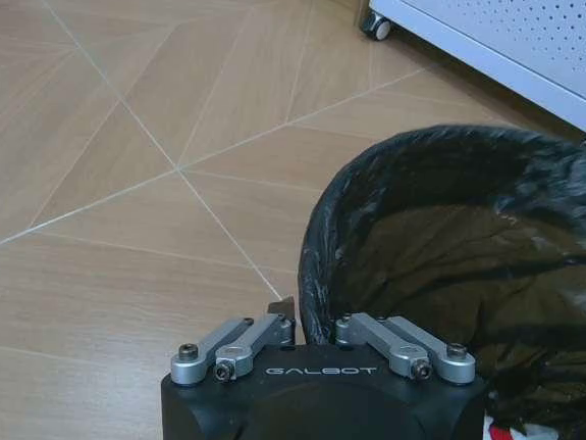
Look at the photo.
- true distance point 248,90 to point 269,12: 12.9 inches
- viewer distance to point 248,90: 28.4 inches
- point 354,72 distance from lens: 31.2 inches
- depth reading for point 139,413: 14.7 inches
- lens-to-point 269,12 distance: 36.6 inches
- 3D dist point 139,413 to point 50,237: 9.8 inches
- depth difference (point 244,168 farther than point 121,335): 6.9 inches
